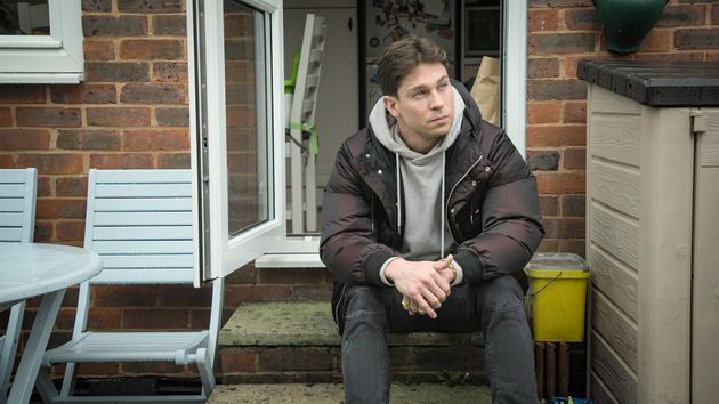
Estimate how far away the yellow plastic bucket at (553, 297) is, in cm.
323.8
